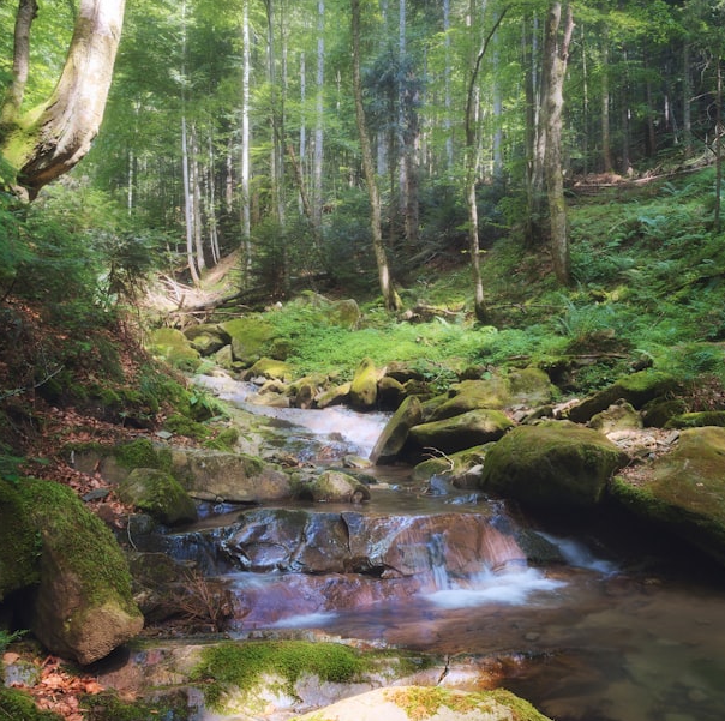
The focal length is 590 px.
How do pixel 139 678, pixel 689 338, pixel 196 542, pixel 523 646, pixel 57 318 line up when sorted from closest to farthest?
pixel 139 678, pixel 523 646, pixel 196 542, pixel 57 318, pixel 689 338

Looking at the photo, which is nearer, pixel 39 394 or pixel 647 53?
pixel 39 394

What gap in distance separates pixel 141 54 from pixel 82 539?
22.7 meters

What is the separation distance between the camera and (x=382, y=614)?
566cm

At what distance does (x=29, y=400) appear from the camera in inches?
265

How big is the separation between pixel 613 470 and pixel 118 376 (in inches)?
261

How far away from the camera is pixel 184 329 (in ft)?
61.8

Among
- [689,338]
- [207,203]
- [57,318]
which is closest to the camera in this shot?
[57,318]

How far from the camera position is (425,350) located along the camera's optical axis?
47.4 feet

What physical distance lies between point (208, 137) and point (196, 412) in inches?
867

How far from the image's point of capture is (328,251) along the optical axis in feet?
74.4

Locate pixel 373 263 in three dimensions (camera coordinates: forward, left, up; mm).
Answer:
(22855, -522, 3532)

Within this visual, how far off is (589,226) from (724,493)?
46.7 ft

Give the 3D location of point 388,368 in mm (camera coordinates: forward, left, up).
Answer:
(13700, -642, -265)

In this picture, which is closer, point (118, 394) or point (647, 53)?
point (118, 394)

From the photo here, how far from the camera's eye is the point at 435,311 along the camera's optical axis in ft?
56.6

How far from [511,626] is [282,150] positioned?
883 inches

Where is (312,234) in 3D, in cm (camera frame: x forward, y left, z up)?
(2184, 168, 435)

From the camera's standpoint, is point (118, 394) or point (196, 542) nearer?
point (196, 542)

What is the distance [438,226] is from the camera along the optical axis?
23.1 meters

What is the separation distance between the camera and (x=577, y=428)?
24.7 feet

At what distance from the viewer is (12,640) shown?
380 cm

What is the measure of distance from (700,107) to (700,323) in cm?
1897
